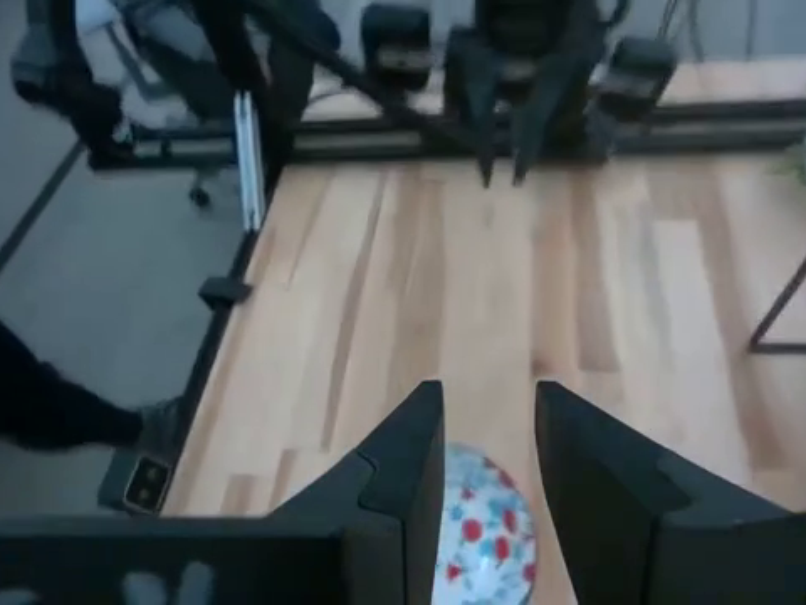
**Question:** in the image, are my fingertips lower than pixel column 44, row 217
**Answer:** Yes.

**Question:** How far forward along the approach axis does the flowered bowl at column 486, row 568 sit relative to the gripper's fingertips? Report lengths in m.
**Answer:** 0.172 meters.

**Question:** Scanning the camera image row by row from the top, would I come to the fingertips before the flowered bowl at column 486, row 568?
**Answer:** Yes.

